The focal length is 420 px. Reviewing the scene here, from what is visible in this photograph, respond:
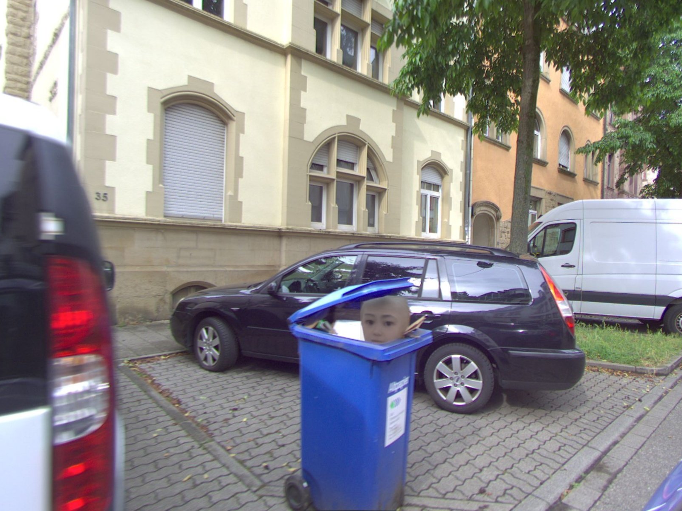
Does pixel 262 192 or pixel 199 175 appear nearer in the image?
pixel 199 175

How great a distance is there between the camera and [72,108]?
1063mm

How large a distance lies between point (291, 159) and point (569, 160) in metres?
16.7

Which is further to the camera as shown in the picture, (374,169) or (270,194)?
(374,169)

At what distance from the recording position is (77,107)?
1022 millimetres

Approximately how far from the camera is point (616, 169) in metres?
24.5

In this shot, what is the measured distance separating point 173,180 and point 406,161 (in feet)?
20.8

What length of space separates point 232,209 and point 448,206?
7280mm

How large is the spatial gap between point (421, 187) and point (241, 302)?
8.89 metres

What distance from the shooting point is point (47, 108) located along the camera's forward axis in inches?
43.1

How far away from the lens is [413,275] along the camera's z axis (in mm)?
2515

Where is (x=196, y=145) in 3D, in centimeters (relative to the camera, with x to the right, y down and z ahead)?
(-270, -198, 800)

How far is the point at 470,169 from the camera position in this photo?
13.7 metres

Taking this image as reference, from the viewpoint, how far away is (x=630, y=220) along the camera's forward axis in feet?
26.6

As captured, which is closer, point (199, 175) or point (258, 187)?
point (199, 175)

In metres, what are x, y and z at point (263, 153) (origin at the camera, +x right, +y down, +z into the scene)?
(-1.60, -2.03, 8.73)

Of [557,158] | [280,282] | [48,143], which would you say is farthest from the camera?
[557,158]

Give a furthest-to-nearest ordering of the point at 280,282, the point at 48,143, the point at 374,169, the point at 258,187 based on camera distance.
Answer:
the point at 374,169 > the point at 258,187 > the point at 280,282 > the point at 48,143

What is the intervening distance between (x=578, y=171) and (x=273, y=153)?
1765cm

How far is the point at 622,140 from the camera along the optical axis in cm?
1496

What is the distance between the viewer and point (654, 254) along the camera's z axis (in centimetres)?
792

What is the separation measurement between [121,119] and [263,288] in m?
3.70

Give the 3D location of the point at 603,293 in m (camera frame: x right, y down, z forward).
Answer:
(5.15, 0.72, 8.14)
